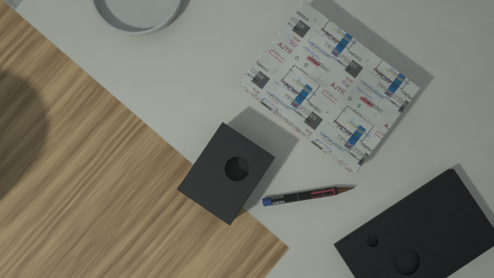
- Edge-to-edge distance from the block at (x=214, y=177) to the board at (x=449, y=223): 8.9 cm
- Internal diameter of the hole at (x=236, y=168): 2.1 cm
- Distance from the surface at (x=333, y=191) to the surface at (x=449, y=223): 10.7 cm
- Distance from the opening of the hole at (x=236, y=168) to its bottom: 1.5 cm
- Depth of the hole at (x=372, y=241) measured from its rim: 0.6 cm
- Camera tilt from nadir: 5°
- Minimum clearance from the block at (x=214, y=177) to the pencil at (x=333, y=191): 1.2 cm
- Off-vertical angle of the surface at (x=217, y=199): 90°
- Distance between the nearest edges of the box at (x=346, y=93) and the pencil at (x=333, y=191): 1.3 cm
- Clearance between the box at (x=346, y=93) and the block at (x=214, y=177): 3.4 cm
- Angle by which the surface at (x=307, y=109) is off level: 0°
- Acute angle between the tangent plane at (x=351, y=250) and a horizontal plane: 0°
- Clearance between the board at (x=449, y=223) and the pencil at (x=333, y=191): 3.2 cm
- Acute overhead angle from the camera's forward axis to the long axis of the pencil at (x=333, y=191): 83°
